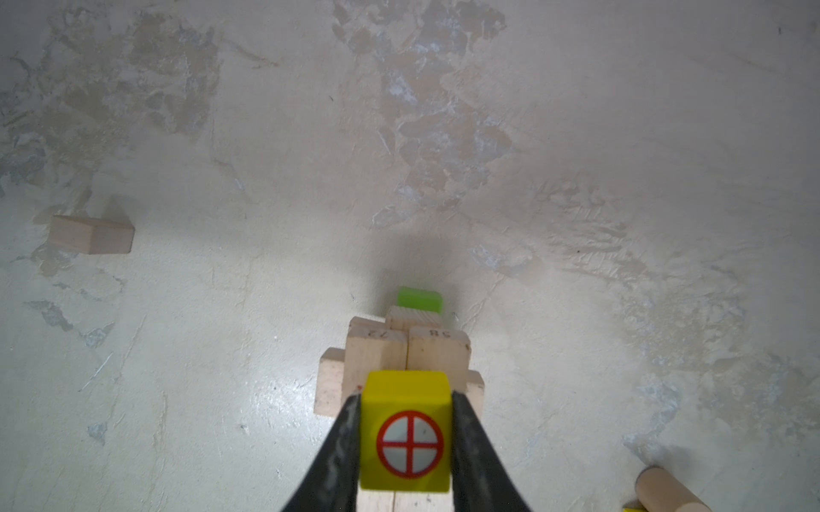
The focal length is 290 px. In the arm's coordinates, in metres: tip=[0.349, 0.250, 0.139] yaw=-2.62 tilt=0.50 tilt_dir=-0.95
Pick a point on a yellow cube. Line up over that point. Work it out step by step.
Yellow cube: pixel (405, 427)
Spot straight below the gripper: (402, 417)
Offset right in the picture ≈ 0.002 m
Offset up in the picture ≈ 0.001 m
Picture right, in the arm's axes = (cos(yaw), sin(yaw)) = (cos(-2.62), sin(-2.62)) = (-0.867, -0.498)
Picture up, in the arm's axes = (-sin(yaw), cos(yaw)) = (0.498, -0.867)
Move = offset right · picture right + offset up · picture up = 0.002 · (-0.867, -0.498) + 0.001 · (0.498, -0.867) = (-0.001, -0.002) m
Target = tip + move = (0.349, 0.250) + (-0.001, -0.002) = (0.348, 0.248) m
Distance to move = √((-0.001)² + (-0.002)²) = 0.002 m
Lined up already (within 0.02 m)? 0.002 < 0.02, so yes
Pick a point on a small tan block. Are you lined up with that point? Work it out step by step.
Small tan block: pixel (440, 349)
Spot straight below the gripper: (402, 417)
Offset right in the picture ≈ 0.014 m
Offset up in the picture ≈ 0.015 m
Picture right, in the arm's axes = (cos(yaw), sin(yaw)) = (cos(-2.62), sin(-2.62)) = (-0.867, -0.498)
Picture up, in the arm's axes = (-sin(yaw), cos(yaw)) = (0.498, -0.867)
Move = offset right · picture right + offset up · picture up = 0.014 · (-0.867, -0.498) + 0.015 · (0.498, -0.867) = (-0.005, -0.020) m
Target = tip + move = (0.349, 0.250) + (-0.005, -0.020) = (0.344, 0.230) m
Distance to move = √((-0.005)² + (-0.020)²) = 0.021 m
Lined up (within 0.02 m)? 0.021 ≥ 0.02, so no
